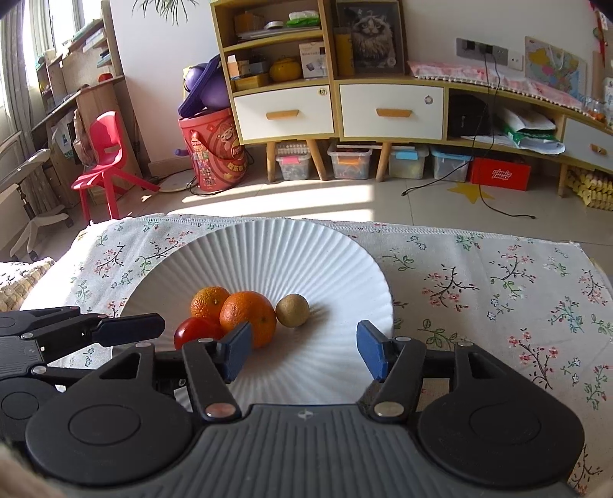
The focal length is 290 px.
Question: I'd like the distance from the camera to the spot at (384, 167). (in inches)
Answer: ~40.3 inches

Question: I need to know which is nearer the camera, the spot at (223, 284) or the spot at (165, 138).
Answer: the spot at (223, 284)

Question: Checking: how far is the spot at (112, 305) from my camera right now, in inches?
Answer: ~10.3 inches

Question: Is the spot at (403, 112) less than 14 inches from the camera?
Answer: no

